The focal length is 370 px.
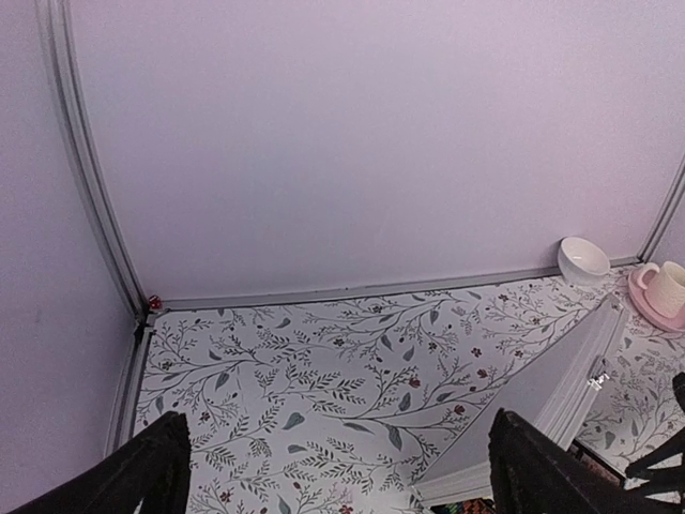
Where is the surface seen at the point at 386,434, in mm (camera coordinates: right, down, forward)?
(61, 230, 420)

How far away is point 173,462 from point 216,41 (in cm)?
42.7

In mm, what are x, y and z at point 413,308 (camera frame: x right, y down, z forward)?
(124, 94, 592)

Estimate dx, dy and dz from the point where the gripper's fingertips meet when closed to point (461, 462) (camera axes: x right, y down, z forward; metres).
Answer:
(0.106, 0.131, 0.176)

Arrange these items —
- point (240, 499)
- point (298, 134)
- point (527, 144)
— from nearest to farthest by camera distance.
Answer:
point (240, 499)
point (298, 134)
point (527, 144)

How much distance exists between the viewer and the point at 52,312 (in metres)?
0.341

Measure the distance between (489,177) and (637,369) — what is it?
442 millimetres

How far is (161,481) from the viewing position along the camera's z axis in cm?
7.6

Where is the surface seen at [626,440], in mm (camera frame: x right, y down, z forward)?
(429, 281, 375)

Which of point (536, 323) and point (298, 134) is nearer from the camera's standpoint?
point (298, 134)

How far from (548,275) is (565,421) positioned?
21.79 inches

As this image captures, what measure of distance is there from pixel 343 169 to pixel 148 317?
1.356ft

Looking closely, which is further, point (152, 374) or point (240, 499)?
point (152, 374)

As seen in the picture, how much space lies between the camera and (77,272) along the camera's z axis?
1.336 feet

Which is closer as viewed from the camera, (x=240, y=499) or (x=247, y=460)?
(x=240, y=499)

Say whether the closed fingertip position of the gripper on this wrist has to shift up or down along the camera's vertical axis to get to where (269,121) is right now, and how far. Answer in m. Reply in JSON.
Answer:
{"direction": "up", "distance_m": 0.219}

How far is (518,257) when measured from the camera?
0.668 meters

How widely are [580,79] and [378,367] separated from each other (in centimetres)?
55.1

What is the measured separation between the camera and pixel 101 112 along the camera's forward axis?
38.3 centimetres

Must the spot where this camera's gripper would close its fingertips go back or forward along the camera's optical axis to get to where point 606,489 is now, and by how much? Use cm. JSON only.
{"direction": "back", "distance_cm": 4.6}

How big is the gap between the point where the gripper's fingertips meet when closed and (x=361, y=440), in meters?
0.368

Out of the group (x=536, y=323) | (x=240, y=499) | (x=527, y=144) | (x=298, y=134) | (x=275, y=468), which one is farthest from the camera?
(x=536, y=323)

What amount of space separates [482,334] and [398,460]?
0.834 feet

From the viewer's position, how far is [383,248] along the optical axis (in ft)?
1.964

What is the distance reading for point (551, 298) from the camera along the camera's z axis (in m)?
0.616

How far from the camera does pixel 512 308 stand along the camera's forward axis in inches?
23.43

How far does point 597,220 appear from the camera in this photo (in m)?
0.644
